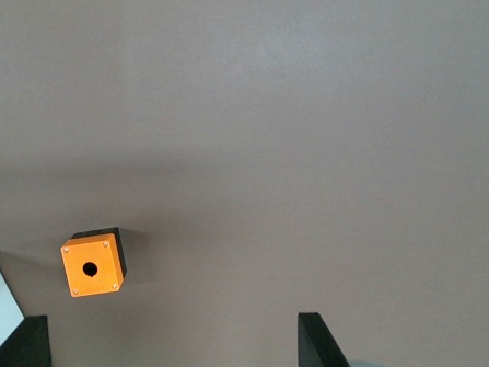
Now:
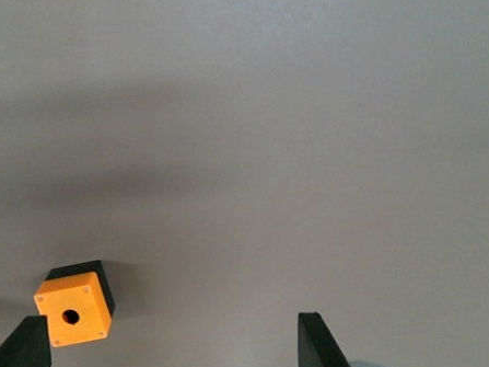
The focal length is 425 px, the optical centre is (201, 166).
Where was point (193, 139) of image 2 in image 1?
[204, 126]
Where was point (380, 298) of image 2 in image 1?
[360, 280]
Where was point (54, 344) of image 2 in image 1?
[73, 294]
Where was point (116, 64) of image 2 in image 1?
[147, 60]
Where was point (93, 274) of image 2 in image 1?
[112, 235]
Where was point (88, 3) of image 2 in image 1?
[129, 11]
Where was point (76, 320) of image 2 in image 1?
[94, 272]
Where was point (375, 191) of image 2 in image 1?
[356, 180]
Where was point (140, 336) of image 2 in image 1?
[146, 302]
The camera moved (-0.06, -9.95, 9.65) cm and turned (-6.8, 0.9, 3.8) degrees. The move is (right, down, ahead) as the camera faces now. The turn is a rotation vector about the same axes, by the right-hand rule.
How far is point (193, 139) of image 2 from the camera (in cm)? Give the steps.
Match in image 1: (204, 126)
Lens distortion: small
With the camera's turn undone = (204, 126) rotated by (6.8, -0.9, -3.8) degrees = (193, 74)
Shift in y = 74 - 139 = -65 px
Pixels from centre = 74 - 166 = -92 px
Depth = (focal length * move down - pixels from centre * move ahead) / shift = (425 * (-9.95) - (-92) * 9.65) / (-65) = (-4228.75 - (-887.8)) / (-65) = -3340.95 / (-65) = 51.4 cm
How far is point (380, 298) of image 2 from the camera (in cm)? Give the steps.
Match in image 1: (360, 280)
Lens distortion: small
With the camera's turn undone = (360, 280) rotated by (6.8, -0.9, -3.8) degrees = (354, 217)
Shift in y = 217 - 298 = -81 px
Pixels from centre = 217 - 166 = 51 px
Depth = (focal length * move down - pixels from centre * move ahead) / shift = (425 * (-9.95) - 51 * 9.65) / (-81) = (-4228.75 - 492.15) / (-81) = -4720.9 / (-81) = 58.3 cm
